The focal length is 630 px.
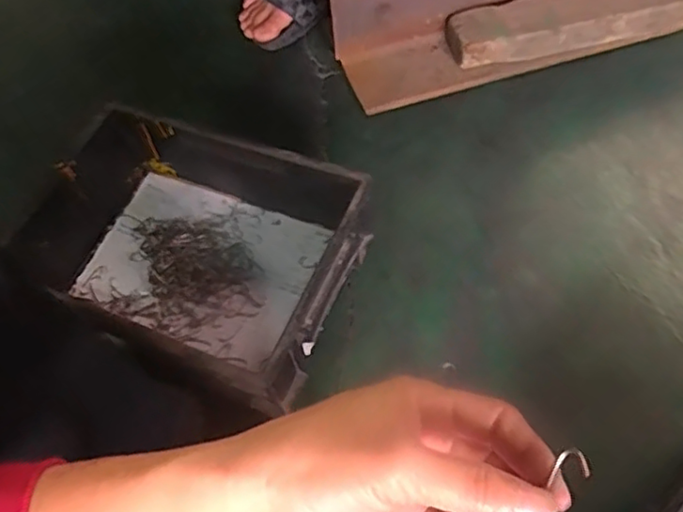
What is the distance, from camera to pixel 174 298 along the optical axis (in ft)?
2.405

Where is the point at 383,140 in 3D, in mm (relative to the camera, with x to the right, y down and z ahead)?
(58, -159, 871)

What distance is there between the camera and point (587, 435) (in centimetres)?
63.5

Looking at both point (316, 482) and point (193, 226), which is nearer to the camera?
point (316, 482)

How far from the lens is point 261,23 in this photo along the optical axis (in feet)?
3.062

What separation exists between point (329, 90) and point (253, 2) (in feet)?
0.626

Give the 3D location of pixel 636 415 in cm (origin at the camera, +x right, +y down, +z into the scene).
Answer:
(29.4, 15.9, 63.5)

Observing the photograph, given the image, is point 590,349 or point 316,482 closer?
point 316,482

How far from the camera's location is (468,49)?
2.793 feet

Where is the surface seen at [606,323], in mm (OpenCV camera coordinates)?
(287, 73, 689)

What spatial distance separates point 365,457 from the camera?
0.222m

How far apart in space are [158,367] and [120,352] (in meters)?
0.040

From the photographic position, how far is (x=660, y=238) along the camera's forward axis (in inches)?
28.87

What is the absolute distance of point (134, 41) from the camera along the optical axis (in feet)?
3.063

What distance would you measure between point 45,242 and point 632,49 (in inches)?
31.52

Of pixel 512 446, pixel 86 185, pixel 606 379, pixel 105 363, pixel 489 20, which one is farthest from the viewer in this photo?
pixel 489 20

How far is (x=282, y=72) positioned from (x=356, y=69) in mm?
115

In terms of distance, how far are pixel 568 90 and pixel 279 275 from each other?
477 millimetres

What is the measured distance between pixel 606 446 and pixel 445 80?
0.527 metres

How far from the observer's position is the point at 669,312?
68.6cm

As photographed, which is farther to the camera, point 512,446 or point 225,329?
point 225,329

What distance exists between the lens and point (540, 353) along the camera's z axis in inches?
27.16

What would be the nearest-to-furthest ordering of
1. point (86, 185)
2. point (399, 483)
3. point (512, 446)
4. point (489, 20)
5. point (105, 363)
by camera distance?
point (399, 483) → point (512, 446) → point (105, 363) → point (86, 185) → point (489, 20)
